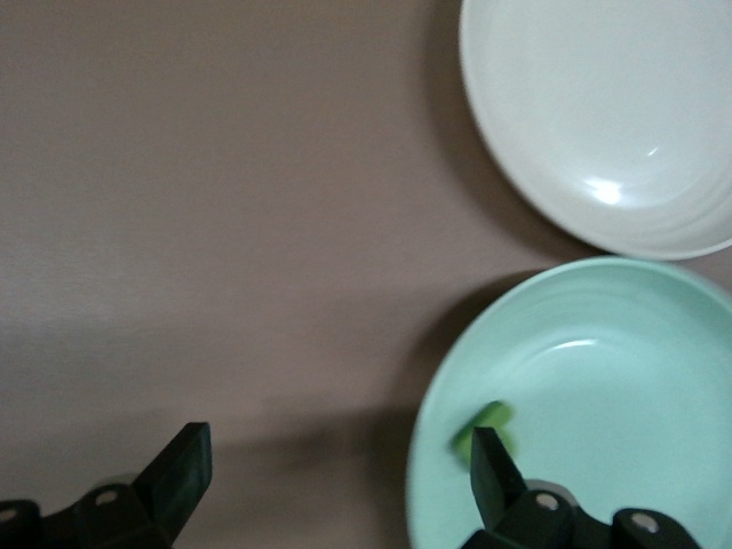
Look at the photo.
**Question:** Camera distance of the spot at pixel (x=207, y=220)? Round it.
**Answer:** 20 centimeters.

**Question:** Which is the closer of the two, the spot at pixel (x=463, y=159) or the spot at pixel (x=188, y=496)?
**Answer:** The spot at pixel (x=188, y=496).

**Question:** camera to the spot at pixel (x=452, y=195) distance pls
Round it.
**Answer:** 23 centimeters.

